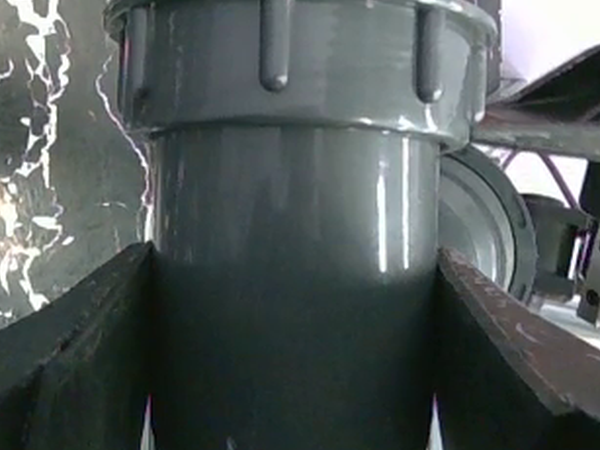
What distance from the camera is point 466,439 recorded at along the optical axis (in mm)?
113

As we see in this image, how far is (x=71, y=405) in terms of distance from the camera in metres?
0.092

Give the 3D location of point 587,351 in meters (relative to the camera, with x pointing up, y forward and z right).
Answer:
(-0.015, 0.093, 0.034)

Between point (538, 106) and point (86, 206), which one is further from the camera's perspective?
point (86, 206)

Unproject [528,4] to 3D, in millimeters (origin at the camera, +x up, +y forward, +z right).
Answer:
(244, 827, 254)

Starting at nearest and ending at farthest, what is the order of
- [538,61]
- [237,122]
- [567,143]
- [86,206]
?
[237,122] < [567,143] < [86,206] < [538,61]

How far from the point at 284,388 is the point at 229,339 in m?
0.011

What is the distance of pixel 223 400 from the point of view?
4.57 inches

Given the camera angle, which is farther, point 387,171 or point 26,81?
point 26,81

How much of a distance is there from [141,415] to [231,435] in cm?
2.5

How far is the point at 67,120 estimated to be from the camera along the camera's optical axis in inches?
13.64

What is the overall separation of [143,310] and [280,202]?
3.4 cm

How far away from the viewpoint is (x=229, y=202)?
0.380 feet

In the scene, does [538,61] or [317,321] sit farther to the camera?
[538,61]

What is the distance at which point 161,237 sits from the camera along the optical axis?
127mm

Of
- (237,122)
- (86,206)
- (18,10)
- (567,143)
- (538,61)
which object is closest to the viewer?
(237,122)

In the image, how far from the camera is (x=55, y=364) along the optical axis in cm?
8.7

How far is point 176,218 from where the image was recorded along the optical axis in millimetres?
122

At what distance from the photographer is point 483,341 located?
0.101 metres

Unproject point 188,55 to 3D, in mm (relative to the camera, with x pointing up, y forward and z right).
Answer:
(26, 115, -17)

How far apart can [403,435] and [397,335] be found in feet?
0.051

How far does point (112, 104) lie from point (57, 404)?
0.978ft
